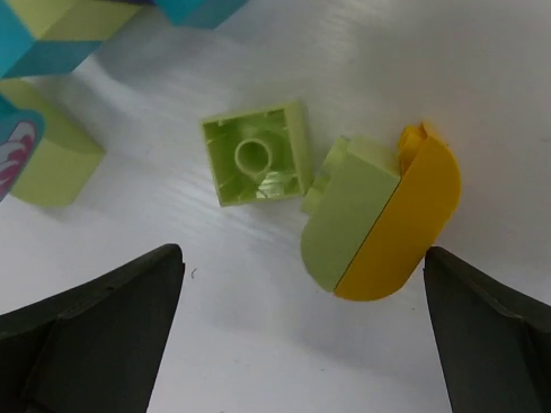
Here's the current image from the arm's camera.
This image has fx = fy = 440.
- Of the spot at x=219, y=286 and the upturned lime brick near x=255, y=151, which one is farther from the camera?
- The spot at x=219, y=286.
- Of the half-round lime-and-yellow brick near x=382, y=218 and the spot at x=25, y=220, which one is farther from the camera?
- The spot at x=25, y=220.
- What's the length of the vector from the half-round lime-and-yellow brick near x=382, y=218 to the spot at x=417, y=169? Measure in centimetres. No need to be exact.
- 2 cm.
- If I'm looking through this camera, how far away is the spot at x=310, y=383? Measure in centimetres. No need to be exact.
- 21 cm.
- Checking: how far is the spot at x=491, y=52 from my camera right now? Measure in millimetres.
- 141 mm.
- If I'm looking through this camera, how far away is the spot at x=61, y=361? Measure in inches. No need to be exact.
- 3 in.
